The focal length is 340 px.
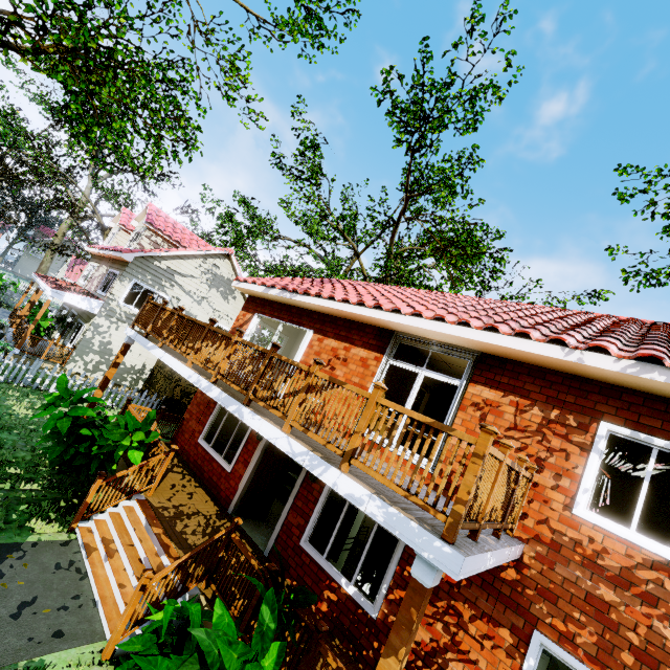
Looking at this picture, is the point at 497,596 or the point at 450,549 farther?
the point at 497,596

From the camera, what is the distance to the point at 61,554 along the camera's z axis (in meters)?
5.89

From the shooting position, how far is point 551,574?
464cm

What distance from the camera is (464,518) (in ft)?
10.4

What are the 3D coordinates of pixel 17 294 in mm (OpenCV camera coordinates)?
(-33936, -4305, 35781)

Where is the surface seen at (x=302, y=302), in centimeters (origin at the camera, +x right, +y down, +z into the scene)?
(-92, -92, 939)

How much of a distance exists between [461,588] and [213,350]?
580 centimetres

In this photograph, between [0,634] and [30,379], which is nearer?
[0,634]

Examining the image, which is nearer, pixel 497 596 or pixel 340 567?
pixel 497 596

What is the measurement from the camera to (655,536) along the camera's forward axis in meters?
7.39

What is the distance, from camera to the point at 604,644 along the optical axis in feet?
13.5

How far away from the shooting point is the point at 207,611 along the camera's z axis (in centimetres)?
377

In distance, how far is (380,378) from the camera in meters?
7.57

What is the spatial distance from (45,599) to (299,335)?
1034 centimetres

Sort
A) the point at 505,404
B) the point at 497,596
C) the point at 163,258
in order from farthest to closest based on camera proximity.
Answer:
the point at 163,258 → the point at 505,404 → the point at 497,596

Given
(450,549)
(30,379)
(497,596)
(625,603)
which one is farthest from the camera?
(30,379)

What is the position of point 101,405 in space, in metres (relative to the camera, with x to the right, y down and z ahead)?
(-9.87, 2.98, 14.13)

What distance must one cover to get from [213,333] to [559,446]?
641 cm

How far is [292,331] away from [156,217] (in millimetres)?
10336

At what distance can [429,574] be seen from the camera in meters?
2.96

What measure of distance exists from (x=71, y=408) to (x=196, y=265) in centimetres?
1317

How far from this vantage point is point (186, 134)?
8078 millimetres

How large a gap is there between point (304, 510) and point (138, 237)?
16545 mm
